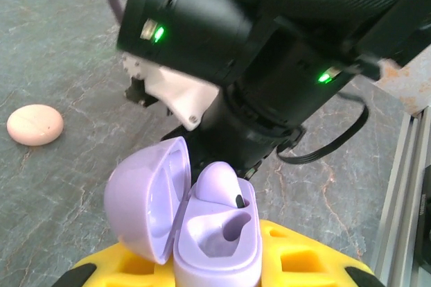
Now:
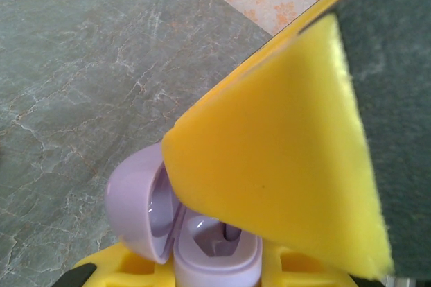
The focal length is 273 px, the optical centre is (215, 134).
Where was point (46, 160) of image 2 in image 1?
[97, 134]
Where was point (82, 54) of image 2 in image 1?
[115, 52]
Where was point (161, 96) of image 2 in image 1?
hidden
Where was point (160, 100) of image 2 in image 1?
hidden
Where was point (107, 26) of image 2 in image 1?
hidden
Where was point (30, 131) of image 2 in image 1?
[82, 113]
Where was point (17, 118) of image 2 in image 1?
[72, 104]
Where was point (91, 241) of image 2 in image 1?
hidden
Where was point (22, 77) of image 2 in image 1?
[71, 73]
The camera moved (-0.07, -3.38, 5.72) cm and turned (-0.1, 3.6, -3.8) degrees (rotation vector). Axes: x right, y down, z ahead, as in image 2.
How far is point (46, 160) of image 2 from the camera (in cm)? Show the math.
In image 1: (97, 134)
Lens distortion: small
With the camera's turn undone = (97, 134) rotated by (0.1, -3.6, 3.8) degrees = (76, 125)
Parallax in y = 125 - 160 = -35 px
Pixels from centre = 125 - 134 = -9 px
Depth = (focal length * move down - pixels from centre * move ahead) / parallax = (273 * (-3.38) - (-9) * 5.72) / (-35) = (-922.74 - (-51.48)) / (-35) = -871.26 / (-35) = 24.9 cm
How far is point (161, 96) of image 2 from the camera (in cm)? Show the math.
In image 1: hidden, so can't triangulate
Depth: about 35.0 cm
